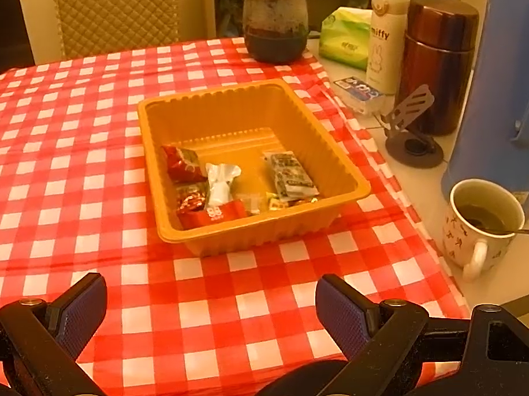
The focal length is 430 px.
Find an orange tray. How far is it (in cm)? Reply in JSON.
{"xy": [236, 123], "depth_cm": 61.4}
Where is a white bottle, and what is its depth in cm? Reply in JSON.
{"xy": [390, 0], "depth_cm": 59.6}
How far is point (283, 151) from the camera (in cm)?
57.8
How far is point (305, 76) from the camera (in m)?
0.746
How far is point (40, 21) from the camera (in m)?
1.568
